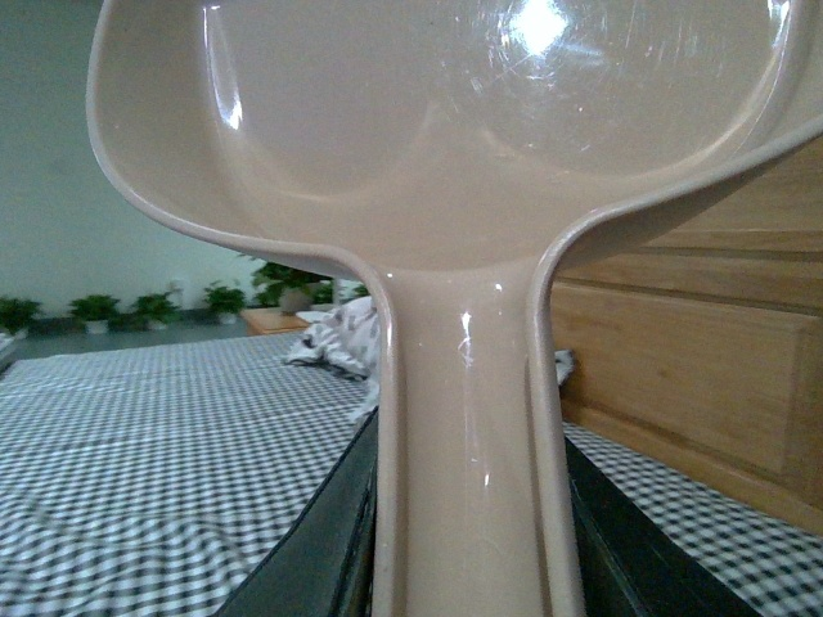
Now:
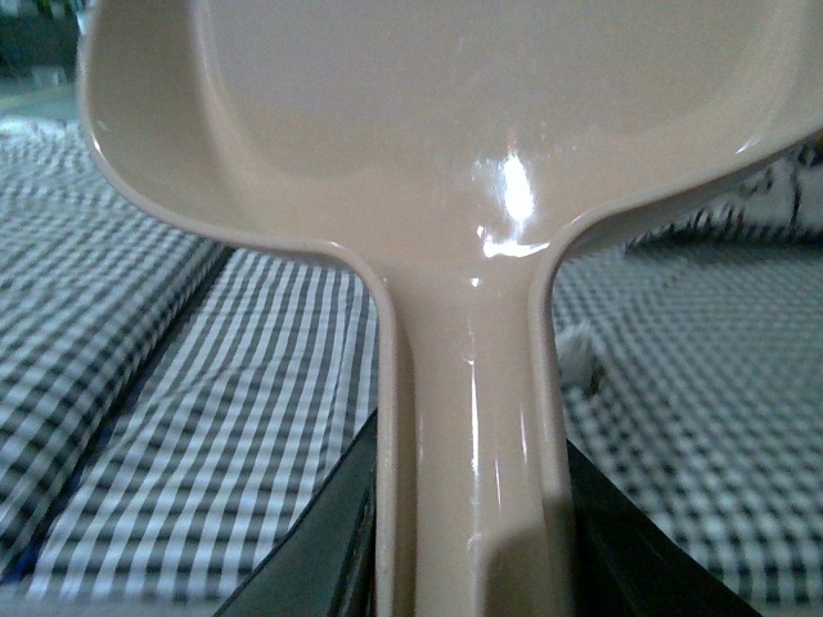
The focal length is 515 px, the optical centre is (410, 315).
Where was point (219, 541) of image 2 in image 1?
on the gripper
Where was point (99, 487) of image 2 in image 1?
out of view
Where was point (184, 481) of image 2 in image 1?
out of view
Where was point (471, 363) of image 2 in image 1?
moved
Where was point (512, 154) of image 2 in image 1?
hidden
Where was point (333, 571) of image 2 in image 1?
on the gripper
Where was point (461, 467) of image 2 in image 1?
moved
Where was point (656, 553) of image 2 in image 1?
on the gripper
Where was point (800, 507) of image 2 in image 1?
out of view
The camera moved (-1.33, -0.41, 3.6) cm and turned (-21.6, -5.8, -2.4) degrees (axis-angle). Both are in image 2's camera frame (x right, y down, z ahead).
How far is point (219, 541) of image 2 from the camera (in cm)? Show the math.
In image 1: it moves with the camera, so can't triangulate
Depth by eye ≈ 6.5 cm
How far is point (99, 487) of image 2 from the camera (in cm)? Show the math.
In image 1: out of view, so can't triangulate
Depth by eye ≈ 40.2 cm
